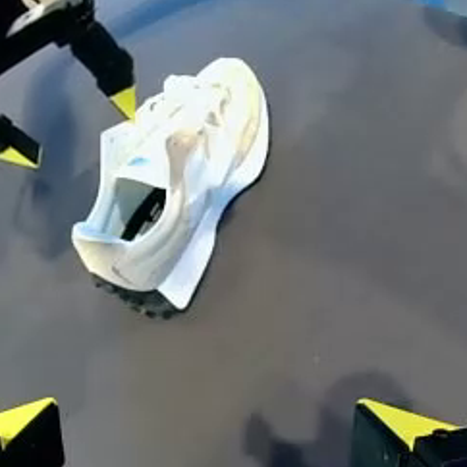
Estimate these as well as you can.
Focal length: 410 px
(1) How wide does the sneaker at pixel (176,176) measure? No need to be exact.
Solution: 14 centimeters
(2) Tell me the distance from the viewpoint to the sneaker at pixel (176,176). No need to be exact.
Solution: 33 centimeters
